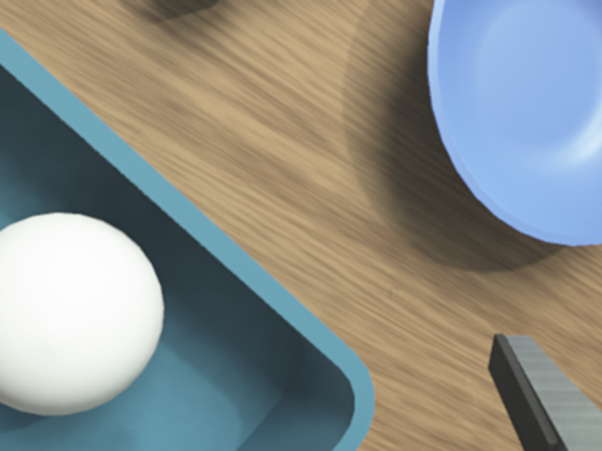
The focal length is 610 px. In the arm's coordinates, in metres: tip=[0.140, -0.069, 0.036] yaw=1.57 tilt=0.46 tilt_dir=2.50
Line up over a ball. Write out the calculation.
Ball: pixel (56, 313)
Where the gripper would land: (158, 266)
Gap right in the image ≈ -0.027 m
Gap up in the image ≈ -0.001 m
Image right, in the arm's axes = (cos(yaw), sin(yaw)) = (cos(1.57), sin(1.57)) = (0.001, 1.000)
Image up, in the arm's axes = (-sin(yaw), cos(yaw)) = (-1.000, 0.001)
Move = gap right · image right + gap up · image up = -0.027 · (0.001, 1.000) + (-0.001) · (-1.000, 0.001) = (0.001, -0.027) m
Goal = tip + move = (0.140, -0.069) + (0.001, -0.027) = (0.141, -0.096) m
Length of the move = √(0.001² + (-0.027)²) = 0.027 m
Lined up already (within 0.02 m)? 0.027 ≥ 0.02, so no
